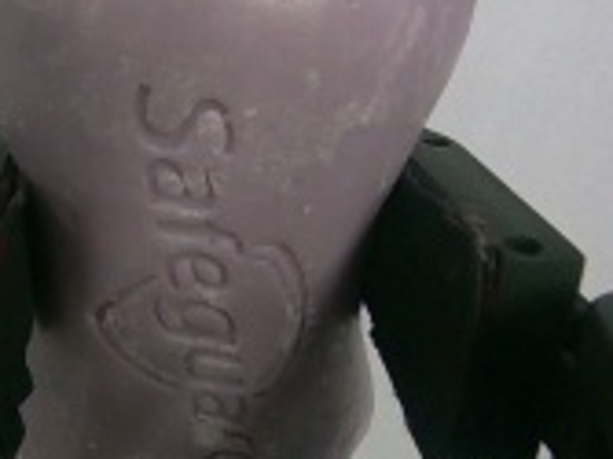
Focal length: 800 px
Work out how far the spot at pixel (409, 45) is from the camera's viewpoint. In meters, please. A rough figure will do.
0.08m

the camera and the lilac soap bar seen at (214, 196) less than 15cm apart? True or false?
true

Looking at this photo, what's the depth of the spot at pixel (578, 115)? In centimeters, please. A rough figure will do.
16cm

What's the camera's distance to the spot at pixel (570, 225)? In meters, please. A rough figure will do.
0.17m

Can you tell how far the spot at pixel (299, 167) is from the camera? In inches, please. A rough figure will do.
3in

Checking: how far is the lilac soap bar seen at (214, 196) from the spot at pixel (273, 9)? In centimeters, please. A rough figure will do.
2cm

